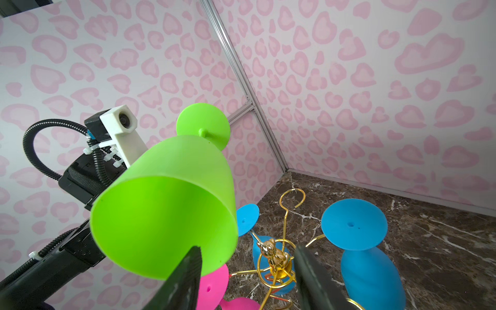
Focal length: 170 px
If the thin blue disc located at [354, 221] were knocked straight sideways toward the closer of the photo's left and right edges, which edge would it head for, left or right?
Answer:
Right
Should a rope on the green cup be pulled leftwards to centre it in the frame?
Answer:
No
Suppose a pointer is wrongly resting on the thin blue disc instead of the green cup. To fix it, should it slide left or right in the picture?
Answer:
Left
For a time-of-flight sensor at the lens, would the green cup or the thin blue disc return its echo later? Answer the thin blue disc or the green cup.
Answer:
The thin blue disc
Subtracting the camera distance of the thin blue disc from that of the green cup, is the result positive or negative?
Answer:
Negative
